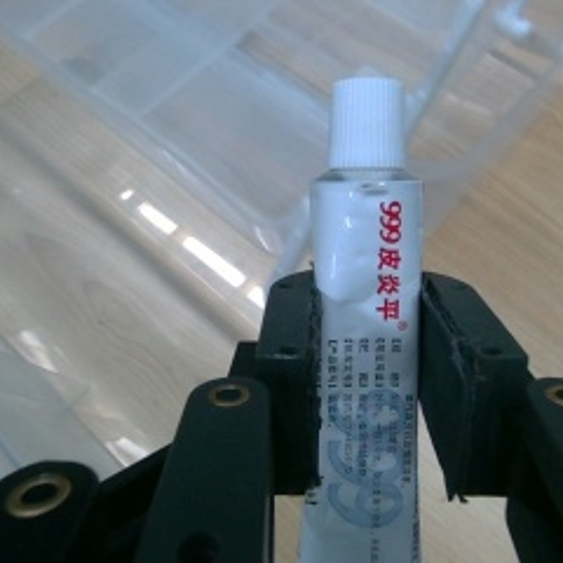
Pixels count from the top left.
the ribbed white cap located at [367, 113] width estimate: 1.4cm
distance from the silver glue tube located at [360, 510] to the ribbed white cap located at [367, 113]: 7.5cm
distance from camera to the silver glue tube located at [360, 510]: 9.4cm
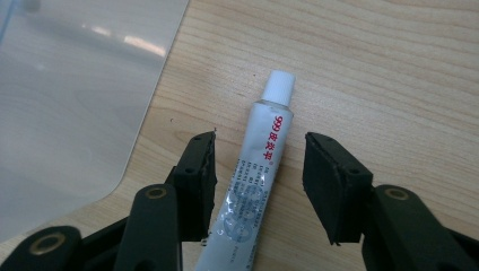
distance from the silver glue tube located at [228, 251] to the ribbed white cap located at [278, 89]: 8.7cm
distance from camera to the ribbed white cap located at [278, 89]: 12.3cm
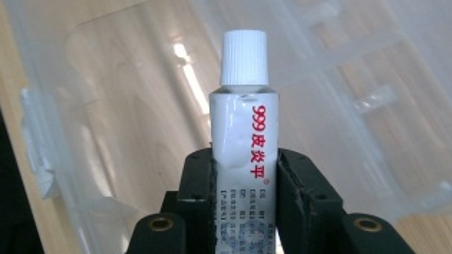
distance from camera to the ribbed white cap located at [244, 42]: 9.8cm
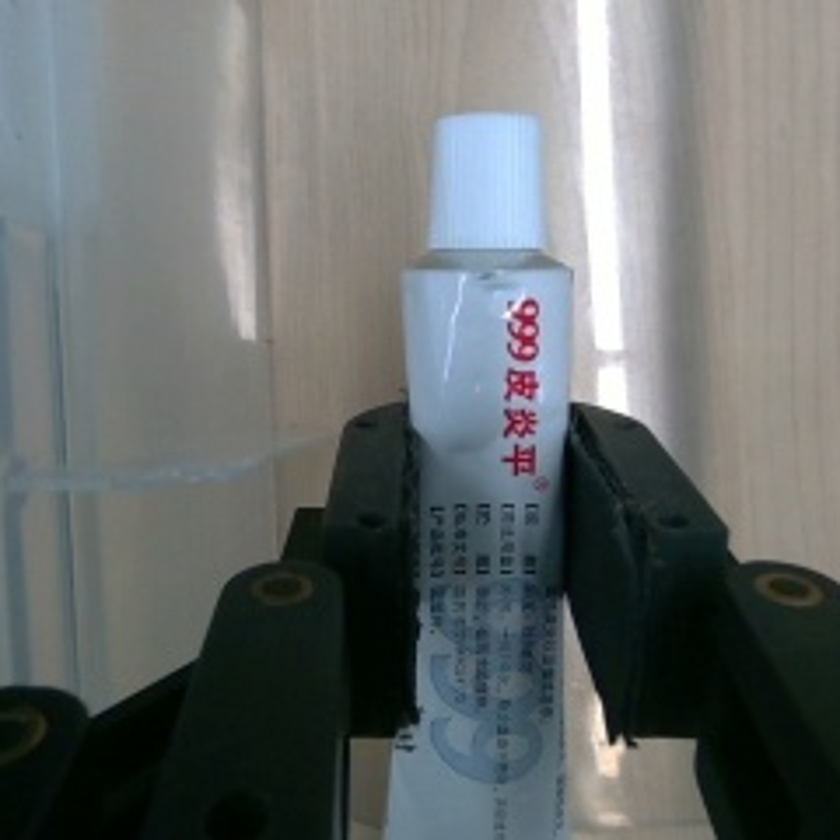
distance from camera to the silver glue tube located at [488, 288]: 9.1cm
